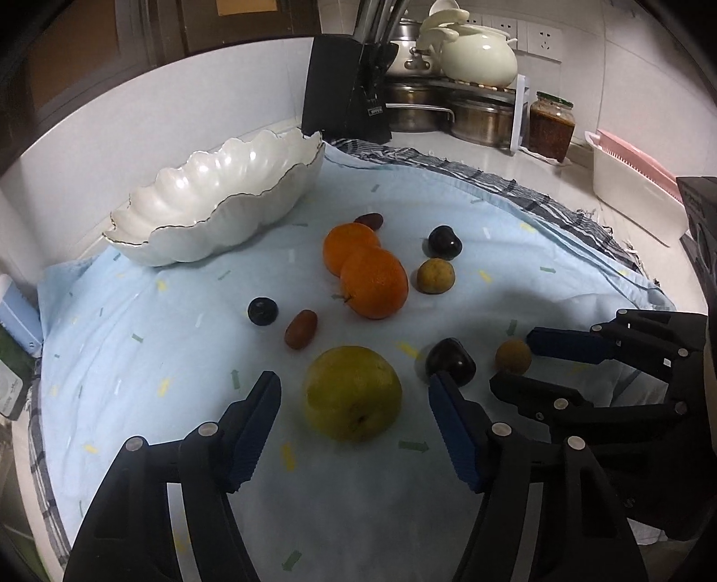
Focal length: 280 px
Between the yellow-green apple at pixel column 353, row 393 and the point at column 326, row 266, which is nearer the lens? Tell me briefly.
That's the yellow-green apple at pixel column 353, row 393.
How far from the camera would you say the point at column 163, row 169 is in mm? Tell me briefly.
Close to 309 mm.
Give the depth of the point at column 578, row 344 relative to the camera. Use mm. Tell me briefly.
117 mm, roughly.
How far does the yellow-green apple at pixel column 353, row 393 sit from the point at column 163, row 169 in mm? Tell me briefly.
That's roughly 431 mm.
